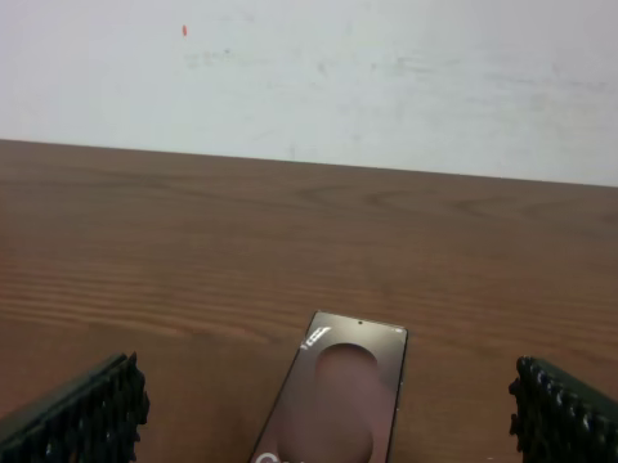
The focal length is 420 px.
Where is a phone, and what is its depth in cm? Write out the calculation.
Position in the image: (328, 426)
Endpoints: (282, 386), (396, 407)
Apparent span = sqrt((396 - 282)^2 + (407 - 386)^2) = 116 px
Real span ≈ 7.7 cm
Depth = focal length * real span / apparent span = 420 * 7.7 / 116 = 27.9 cm
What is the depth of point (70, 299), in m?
0.34
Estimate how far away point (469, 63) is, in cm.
54.7
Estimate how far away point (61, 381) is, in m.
0.27
